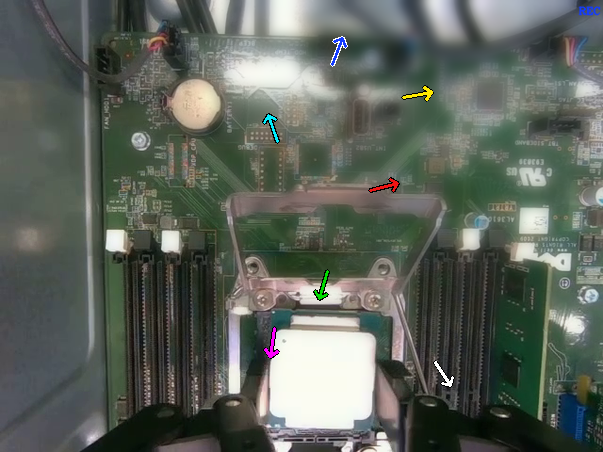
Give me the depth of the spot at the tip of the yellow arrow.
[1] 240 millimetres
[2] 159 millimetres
2
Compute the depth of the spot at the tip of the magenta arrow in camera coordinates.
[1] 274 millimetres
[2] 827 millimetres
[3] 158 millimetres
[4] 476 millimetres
3
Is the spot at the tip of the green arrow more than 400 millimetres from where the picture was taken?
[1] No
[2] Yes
1
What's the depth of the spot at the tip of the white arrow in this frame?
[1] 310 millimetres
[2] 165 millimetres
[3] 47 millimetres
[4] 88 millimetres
2
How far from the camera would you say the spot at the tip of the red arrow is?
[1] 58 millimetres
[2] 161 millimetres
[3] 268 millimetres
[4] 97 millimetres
2
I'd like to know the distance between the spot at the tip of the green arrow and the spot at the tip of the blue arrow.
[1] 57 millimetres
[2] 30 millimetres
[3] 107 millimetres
3
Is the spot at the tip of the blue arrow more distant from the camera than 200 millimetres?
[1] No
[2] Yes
1
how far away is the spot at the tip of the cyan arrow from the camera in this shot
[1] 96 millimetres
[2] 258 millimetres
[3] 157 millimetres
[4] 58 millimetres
3
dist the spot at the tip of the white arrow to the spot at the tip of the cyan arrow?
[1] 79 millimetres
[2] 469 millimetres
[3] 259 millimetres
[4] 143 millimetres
4
